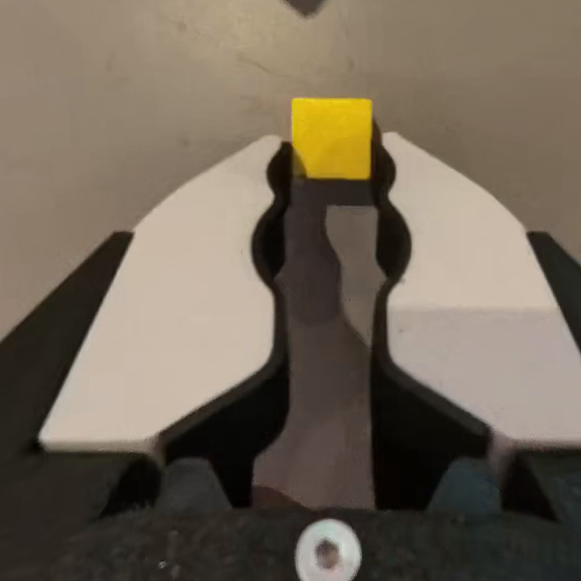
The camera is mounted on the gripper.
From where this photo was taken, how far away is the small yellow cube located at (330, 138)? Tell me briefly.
Close to 5.0in.

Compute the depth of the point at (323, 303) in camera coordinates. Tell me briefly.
About 6.2in from the camera.

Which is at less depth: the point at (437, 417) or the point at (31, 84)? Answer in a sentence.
The point at (437, 417) is in front.

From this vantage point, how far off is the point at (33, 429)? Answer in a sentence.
The depth is 2.8in.

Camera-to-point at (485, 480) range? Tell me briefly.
2.4in or so.

